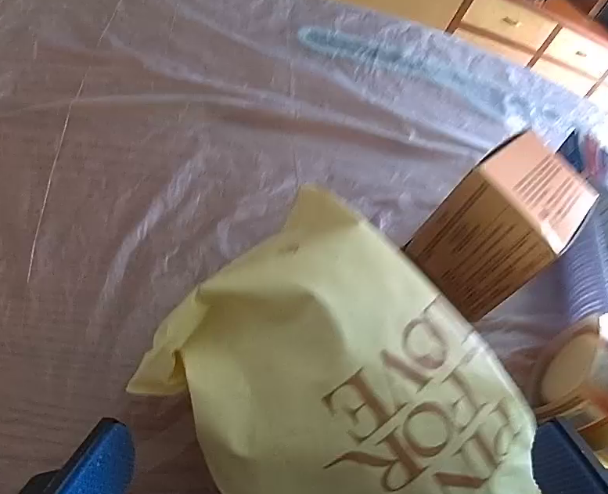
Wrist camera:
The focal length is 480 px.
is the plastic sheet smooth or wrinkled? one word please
wrinkled
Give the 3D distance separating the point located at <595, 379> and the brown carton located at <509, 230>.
about 6.7 centimetres
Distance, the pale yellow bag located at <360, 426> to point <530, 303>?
about 13.2 centimetres
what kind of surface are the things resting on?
a brown surface covered in clear plastic
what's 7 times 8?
it's 56
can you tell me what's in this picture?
a pale yellow bag with brown lettering lies on a plastic-covered surface next to a small brown box, with a few other items at the right edge and wooden drawers in the background.
